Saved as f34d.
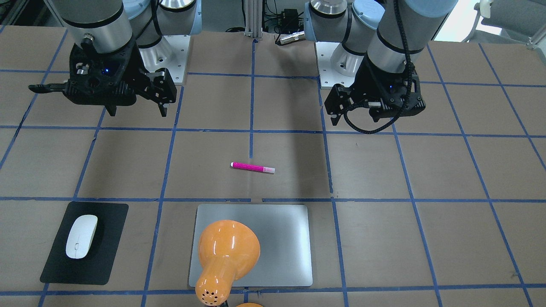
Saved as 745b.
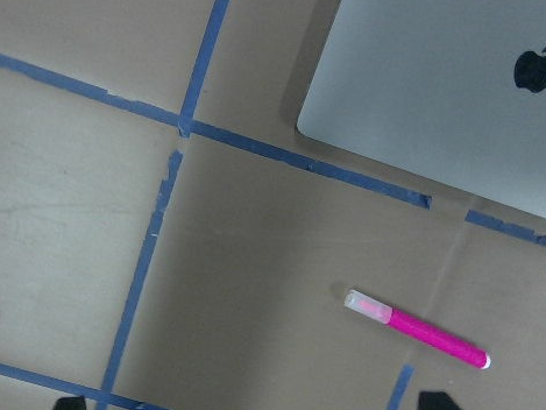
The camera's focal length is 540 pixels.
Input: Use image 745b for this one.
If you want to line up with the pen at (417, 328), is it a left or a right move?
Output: right
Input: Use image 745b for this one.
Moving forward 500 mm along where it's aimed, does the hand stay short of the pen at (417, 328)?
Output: no
